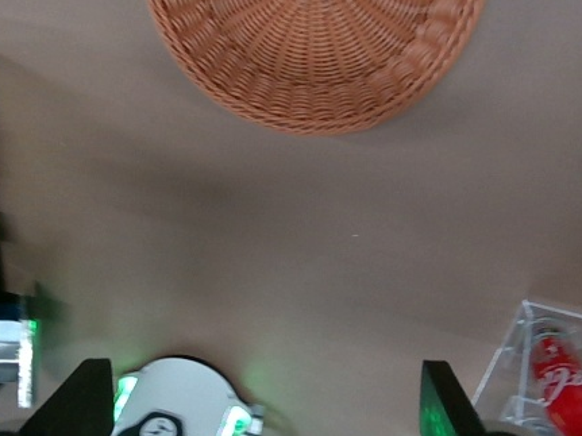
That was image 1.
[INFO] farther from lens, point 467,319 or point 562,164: Point 467,319
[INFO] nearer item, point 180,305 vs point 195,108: Point 195,108
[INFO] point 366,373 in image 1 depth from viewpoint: 67cm
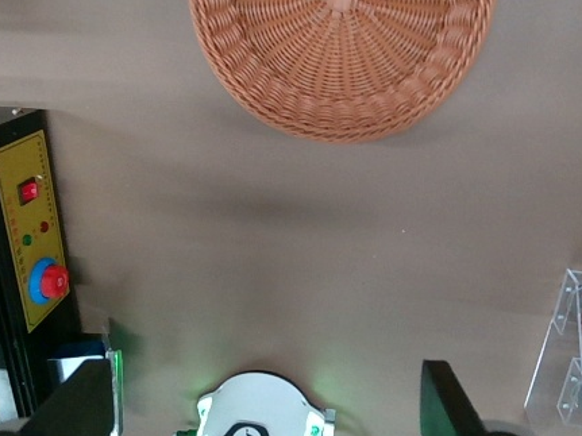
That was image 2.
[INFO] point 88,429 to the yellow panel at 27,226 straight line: 55cm
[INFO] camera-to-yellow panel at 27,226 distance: 62cm
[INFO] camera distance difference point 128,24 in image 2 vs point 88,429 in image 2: 45cm
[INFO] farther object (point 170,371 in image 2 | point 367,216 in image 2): Point 170,371 in image 2
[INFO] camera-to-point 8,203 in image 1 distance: 65cm
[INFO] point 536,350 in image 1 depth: 56cm
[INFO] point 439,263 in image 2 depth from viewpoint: 65cm
